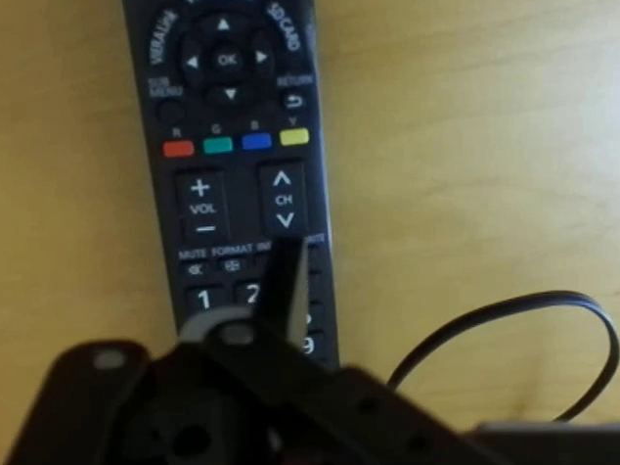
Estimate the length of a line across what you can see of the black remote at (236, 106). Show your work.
True size: about 4.8 cm
Opposite edges: (141, 113), (320, 100)
Size in pixels = sqrt((320 - 141)^2 + (113 - 100)^2) = 179 px
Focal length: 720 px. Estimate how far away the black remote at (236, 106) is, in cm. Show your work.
Depth = focal length * true size / size in pixels = 720 * 4.8 / 179 = 19.3 cm
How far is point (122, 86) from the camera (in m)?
0.22
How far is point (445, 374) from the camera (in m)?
0.27
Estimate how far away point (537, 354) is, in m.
0.27
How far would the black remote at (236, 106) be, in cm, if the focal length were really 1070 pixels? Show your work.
Depth = focal length * true size / size in pixels = 1070 * 4.8 / 179 = 28.7 cm
